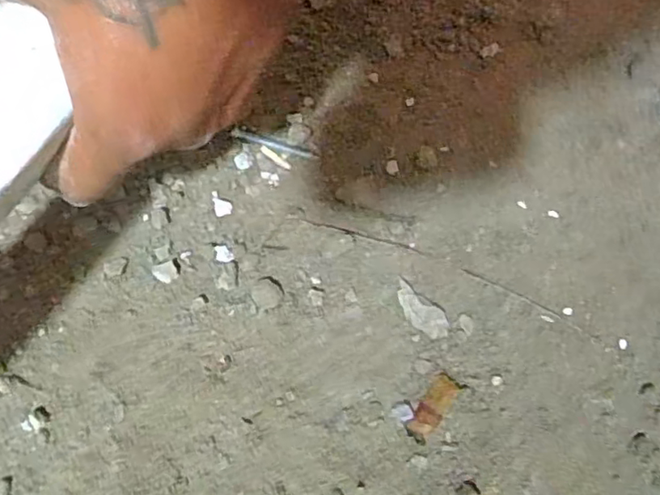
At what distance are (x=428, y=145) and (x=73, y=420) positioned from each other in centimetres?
21.7

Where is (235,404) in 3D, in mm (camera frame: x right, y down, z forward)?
(-40, 67, 258)

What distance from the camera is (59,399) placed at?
0.26 metres

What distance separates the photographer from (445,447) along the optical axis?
0.812 ft

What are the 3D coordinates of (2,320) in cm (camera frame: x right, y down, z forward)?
(-15.3, 3.4, 28.2)

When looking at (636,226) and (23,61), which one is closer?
(23,61)

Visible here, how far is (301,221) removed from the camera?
30.4 centimetres

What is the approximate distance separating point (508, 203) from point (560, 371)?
8.8 cm

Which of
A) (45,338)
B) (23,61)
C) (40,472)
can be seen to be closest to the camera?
(23,61)

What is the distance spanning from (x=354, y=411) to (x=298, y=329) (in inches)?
1.75

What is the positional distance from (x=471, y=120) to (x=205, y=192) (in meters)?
0.15

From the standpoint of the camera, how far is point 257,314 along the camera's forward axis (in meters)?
0.28

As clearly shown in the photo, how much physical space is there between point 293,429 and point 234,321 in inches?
2.20

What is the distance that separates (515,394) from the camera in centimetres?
25.7

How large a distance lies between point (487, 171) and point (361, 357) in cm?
12.1

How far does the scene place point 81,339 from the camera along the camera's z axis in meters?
0.28

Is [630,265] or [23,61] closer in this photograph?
[23,61]

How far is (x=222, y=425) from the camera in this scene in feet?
0.83

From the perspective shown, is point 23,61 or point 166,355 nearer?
point 23,61

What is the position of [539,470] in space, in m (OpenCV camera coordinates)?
(0.084, 0.089, 0.242)

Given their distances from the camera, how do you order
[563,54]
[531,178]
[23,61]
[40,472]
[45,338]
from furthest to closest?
[563,54] > [531,178] > [45,338] > [40,472] > [23,61]

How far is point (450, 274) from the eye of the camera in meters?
0.29

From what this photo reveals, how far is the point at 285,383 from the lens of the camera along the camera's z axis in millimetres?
262
